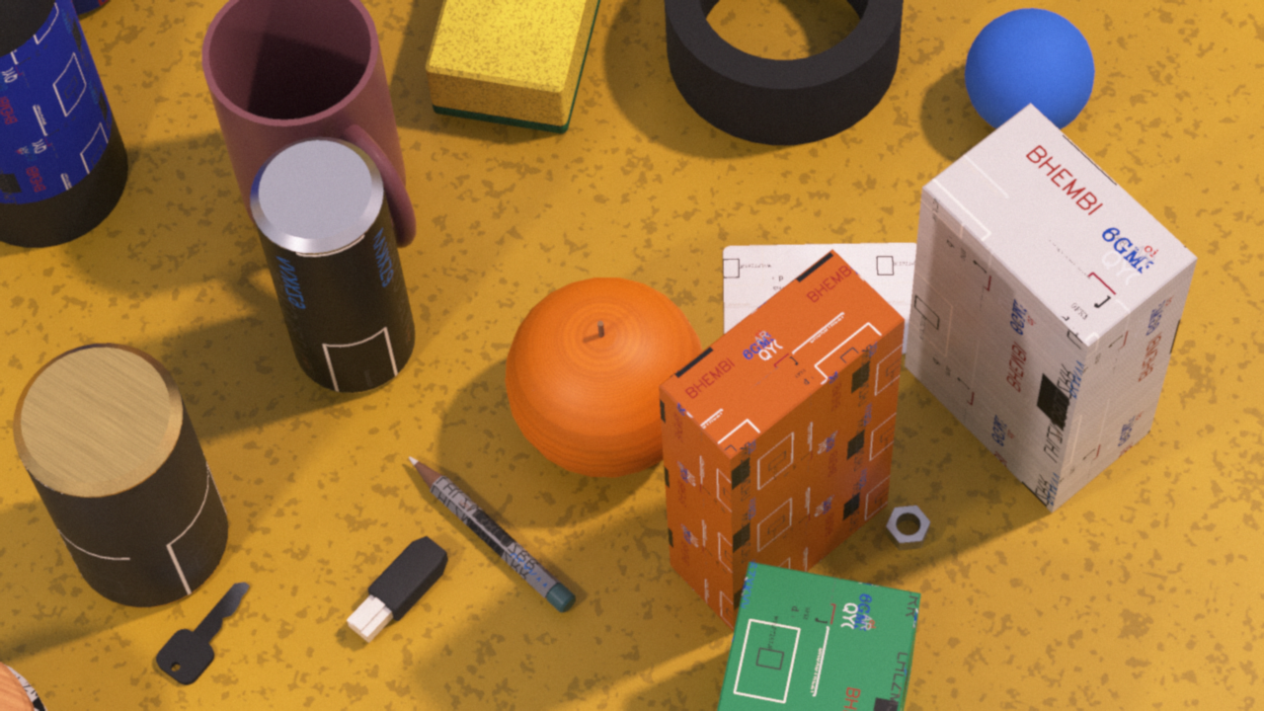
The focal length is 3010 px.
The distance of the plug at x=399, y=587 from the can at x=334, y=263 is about 0.14 meters.
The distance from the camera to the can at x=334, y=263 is 1.19 meters.
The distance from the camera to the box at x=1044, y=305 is 1.13 meters.
